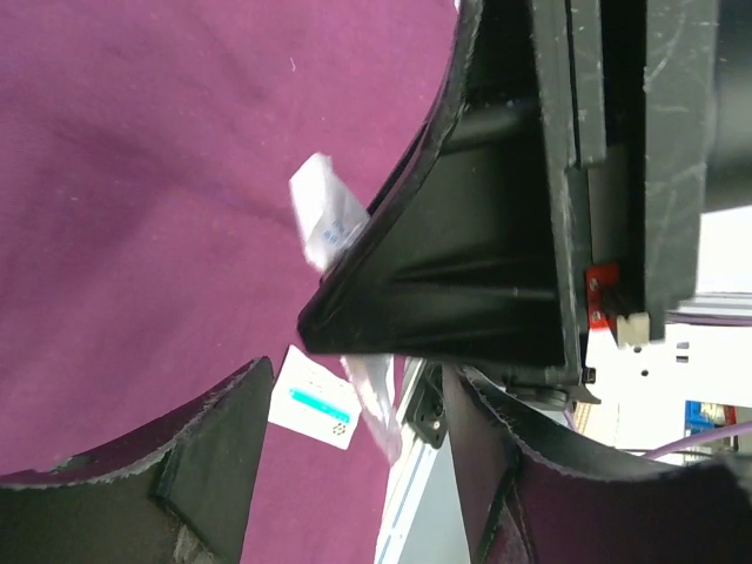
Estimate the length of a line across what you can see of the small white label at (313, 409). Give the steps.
True size ≈ 4.5 cm
Edges: (305, 434), (328, 371)
Size in pixels = √((328 − 305)² + (434 − 371)²) = 67 px
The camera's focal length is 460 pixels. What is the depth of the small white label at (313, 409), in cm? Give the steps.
Depth = focal length × true size / size in pixels = 460 × 4.5 / 67 = 30.9 cm
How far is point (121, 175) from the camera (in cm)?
21.1
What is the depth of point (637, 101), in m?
0.079
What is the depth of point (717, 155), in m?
0.087
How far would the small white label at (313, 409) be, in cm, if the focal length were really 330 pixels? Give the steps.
Depth = focal length × true size / size in pixels = 330 × 4.5 / 67 = 22.2 cm
